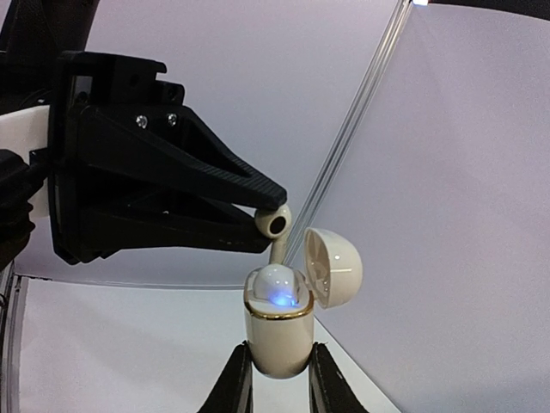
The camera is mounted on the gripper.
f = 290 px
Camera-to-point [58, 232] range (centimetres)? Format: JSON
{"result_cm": 11.5}

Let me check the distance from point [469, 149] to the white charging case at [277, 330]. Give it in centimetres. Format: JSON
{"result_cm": 62.4}

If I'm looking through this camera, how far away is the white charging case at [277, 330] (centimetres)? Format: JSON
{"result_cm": 8.1}

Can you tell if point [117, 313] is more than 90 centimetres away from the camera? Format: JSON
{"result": false}

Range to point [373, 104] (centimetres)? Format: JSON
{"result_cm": 73.2}

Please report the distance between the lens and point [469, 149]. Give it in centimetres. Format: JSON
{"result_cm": 52.3}

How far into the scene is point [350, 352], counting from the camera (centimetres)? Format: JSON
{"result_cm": 66.8}

